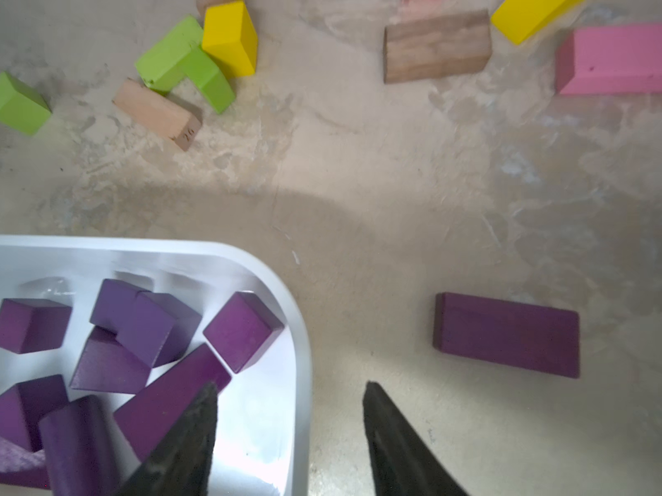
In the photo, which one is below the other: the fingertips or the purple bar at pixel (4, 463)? the purple bar at pixel (4, 463)
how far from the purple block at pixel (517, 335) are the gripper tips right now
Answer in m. 0.118
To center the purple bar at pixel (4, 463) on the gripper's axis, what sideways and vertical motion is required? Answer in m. left by 0.183, then down by 0.107
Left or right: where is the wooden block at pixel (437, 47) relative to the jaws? right
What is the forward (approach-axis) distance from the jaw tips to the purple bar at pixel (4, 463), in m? 0.037
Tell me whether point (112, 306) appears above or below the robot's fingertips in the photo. above
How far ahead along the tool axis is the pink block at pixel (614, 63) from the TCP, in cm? 11.0
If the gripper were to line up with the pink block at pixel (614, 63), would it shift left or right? right
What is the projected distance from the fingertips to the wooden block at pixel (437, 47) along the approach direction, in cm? 14.2
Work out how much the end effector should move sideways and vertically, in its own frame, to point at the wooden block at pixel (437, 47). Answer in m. right by 0.088, then up by 0.113
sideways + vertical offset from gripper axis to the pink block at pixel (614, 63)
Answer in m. right by 0.169, then up by 0.103
